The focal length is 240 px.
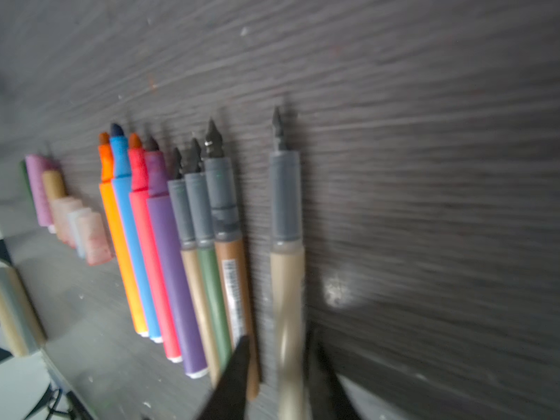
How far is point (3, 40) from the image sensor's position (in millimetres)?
204

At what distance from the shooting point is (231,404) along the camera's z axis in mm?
67

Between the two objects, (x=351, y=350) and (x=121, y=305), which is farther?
(x=121, y=305)

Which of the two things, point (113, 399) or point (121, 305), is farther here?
point (113, 399)

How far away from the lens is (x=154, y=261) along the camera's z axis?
0.124 metres

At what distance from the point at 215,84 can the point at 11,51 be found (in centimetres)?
24.0

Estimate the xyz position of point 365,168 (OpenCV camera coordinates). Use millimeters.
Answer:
(25, -11, 68)

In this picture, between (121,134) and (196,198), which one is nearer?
(196,198)

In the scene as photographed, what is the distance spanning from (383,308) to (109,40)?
16.8 centimetres

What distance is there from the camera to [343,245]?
3.05 inches

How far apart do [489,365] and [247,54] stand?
11.2 cm

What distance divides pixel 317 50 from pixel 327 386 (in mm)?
91

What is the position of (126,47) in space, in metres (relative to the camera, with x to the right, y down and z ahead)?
(-0.074, -0.073, 0.114)

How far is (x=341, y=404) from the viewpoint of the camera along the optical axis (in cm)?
6.2

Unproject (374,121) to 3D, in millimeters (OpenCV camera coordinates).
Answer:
(26, -22, 64)

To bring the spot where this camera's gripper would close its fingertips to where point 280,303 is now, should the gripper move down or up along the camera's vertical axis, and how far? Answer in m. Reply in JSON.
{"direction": "up", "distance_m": 0.020}

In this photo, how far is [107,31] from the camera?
11.9cm

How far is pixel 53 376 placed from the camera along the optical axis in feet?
1.873

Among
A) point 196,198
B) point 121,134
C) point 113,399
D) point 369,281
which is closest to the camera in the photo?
point 369,281

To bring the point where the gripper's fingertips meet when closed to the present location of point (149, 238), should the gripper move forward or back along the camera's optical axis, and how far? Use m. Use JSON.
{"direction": "forward", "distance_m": 0.027}

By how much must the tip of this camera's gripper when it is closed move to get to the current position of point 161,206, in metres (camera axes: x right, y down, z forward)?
(-0.054, -0.053, 0.016)

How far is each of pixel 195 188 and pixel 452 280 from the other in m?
0.091

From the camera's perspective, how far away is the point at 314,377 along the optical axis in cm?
7.2

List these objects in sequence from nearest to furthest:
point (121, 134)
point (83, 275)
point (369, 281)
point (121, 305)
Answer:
point (369, 281)
point (121, 134)
point (121, 305)
point (83, 275)

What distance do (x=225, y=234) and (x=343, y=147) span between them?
0.174 ft

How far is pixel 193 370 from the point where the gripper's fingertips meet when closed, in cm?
6.6

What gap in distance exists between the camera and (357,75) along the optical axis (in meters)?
0.063
